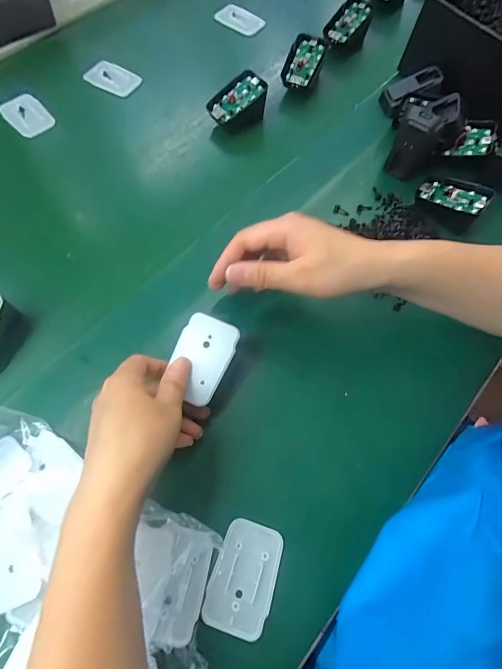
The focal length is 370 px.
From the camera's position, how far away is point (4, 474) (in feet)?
0.92

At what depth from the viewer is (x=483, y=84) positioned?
423 millimetres

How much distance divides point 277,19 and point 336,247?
584mm

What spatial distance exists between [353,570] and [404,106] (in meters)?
0.48

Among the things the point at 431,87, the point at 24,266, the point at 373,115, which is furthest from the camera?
the point at 24,266

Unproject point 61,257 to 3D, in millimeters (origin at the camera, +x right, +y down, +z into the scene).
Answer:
(-429, -175, 847)

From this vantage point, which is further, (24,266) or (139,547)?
(24,266)

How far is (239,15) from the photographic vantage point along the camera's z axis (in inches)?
20.99

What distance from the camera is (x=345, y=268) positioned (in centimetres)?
26.2

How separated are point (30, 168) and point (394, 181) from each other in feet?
2.29

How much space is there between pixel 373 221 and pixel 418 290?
0.15 metres

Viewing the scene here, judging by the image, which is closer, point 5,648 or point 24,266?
point 5,648

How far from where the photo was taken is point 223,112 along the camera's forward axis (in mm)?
434

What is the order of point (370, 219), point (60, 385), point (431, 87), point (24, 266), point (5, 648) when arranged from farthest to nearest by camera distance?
point (24, 266) > point (431, 87) > point (370, 219) > point (60, 385) > point (5, 648)

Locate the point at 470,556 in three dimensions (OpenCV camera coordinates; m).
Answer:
(0.102, 0.103, 0.173)

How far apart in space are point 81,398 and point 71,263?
62.9cm

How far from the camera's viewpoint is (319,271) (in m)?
0.27

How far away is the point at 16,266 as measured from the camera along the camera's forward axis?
2.699ft

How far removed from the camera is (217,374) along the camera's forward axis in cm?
29.6

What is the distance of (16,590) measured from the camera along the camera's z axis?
0.25 m

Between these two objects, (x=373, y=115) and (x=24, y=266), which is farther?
(x=24, y=266)

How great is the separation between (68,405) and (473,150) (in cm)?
49.3

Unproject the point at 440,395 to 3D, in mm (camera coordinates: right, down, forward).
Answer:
(163, 53, 322)
